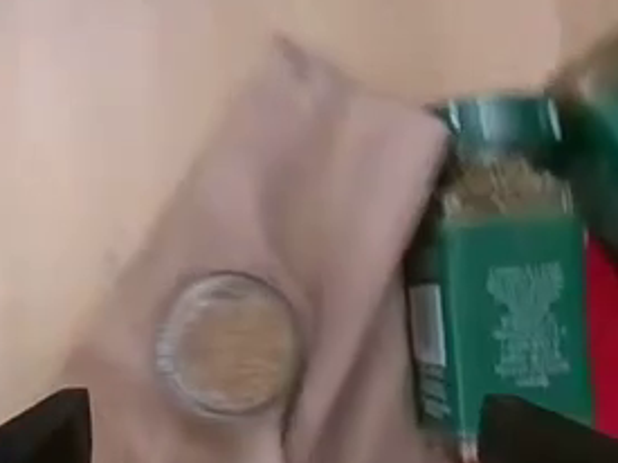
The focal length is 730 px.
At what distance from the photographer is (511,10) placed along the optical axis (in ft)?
0.889

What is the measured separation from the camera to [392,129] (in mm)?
218

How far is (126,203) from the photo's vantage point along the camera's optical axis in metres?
0.234

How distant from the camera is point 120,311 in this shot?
0.225 m

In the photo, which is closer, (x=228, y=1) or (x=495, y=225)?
(x=495, y=225)

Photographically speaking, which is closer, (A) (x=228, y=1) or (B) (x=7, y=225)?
(B) (x=7, y=225)

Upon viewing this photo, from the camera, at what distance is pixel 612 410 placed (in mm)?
253

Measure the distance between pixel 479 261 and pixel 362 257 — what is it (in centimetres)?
3.2

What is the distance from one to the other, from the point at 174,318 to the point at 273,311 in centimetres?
3.1

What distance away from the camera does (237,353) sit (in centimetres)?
22.4

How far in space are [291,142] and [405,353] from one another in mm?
78

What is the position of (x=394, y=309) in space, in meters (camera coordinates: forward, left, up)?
(0.239, -0.027, -0.025)

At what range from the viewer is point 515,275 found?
0.692ft

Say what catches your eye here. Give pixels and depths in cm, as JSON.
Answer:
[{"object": "small brown jar", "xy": [230, 342], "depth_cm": 22.4}]

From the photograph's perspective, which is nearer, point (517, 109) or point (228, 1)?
point (517, 109)

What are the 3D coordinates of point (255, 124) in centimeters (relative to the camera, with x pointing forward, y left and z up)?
(24.1, 1.8, 3.4)

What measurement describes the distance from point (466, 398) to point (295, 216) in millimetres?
77

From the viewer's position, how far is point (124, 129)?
23.7 centimetres
